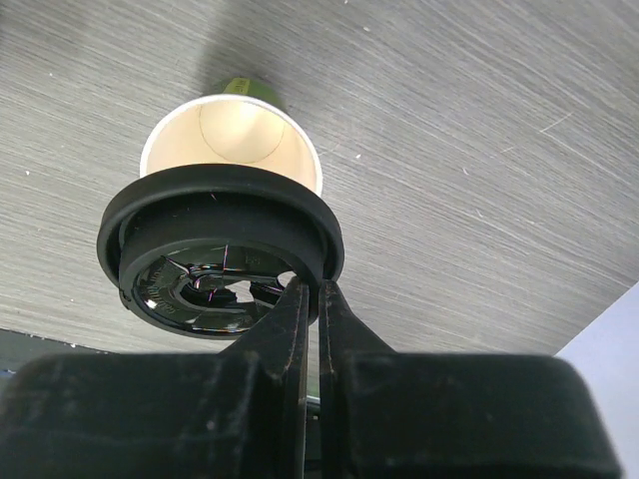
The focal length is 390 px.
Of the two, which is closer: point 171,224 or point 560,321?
point 171,224

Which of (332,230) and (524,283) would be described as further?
(524,283)

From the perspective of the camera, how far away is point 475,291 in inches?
16.39

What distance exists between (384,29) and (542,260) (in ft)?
0.940

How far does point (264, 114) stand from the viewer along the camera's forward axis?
282 millimetres

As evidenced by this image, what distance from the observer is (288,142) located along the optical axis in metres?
0.286

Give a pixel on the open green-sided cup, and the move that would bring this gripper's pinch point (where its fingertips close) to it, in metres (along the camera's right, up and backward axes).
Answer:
(231, 140), offset (-0.064, 0.091, -0.140)

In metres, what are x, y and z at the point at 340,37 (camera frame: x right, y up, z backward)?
(0.014, 0.138, -0.265)

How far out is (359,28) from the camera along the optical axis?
263mm

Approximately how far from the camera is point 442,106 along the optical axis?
0.300m

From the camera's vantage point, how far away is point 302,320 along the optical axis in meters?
0.098

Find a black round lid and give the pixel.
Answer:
[220,250]

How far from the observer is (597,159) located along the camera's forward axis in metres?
0.345

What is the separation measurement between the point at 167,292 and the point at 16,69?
21.8 centimetres

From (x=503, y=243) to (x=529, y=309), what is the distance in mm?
112

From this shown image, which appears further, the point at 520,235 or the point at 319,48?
the point at 520,235

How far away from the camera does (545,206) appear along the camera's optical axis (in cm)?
36.6

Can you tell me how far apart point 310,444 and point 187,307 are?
37.4 centimetres

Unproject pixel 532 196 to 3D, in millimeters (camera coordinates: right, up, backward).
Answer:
(195, 40, -358)
